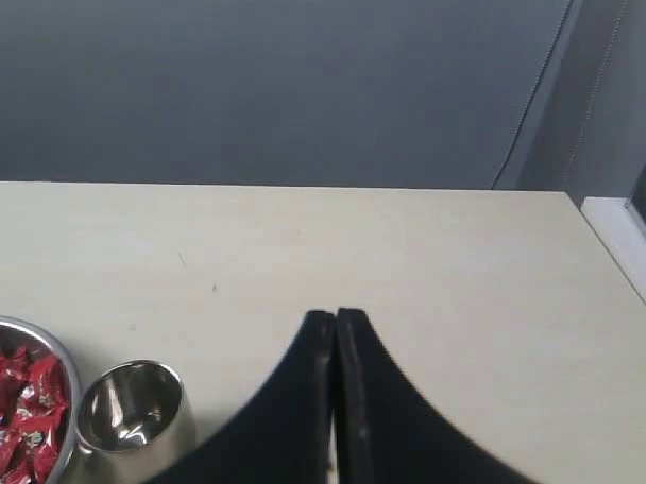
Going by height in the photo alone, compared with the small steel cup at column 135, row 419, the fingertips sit higher.
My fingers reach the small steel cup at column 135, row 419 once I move 0.142m left, 0.203m down and 0.200m forward.
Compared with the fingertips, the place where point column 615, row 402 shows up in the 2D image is lower.
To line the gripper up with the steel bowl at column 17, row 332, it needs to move 0.258m left.
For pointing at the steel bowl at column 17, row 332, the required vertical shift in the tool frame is down.
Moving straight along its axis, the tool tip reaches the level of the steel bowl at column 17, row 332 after 0.269m.
